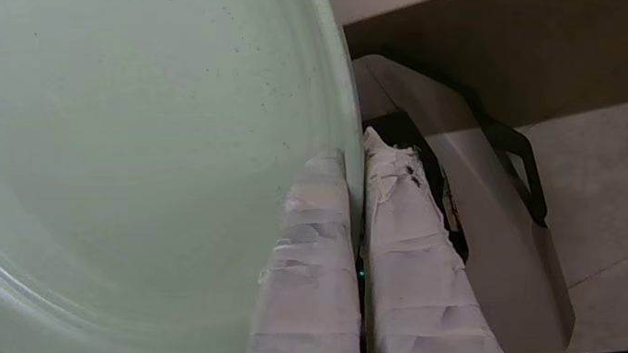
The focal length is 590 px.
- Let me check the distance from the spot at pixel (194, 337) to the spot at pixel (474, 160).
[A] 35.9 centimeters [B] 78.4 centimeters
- B
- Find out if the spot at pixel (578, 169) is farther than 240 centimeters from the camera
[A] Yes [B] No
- B
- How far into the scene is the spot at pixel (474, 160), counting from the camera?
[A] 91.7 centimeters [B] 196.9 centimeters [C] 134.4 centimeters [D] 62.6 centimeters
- A
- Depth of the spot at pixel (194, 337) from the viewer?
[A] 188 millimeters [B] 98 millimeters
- A
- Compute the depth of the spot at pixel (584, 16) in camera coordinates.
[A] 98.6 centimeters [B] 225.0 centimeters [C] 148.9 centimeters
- A
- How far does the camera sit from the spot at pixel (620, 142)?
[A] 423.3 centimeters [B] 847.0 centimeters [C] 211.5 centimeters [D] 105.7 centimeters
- D
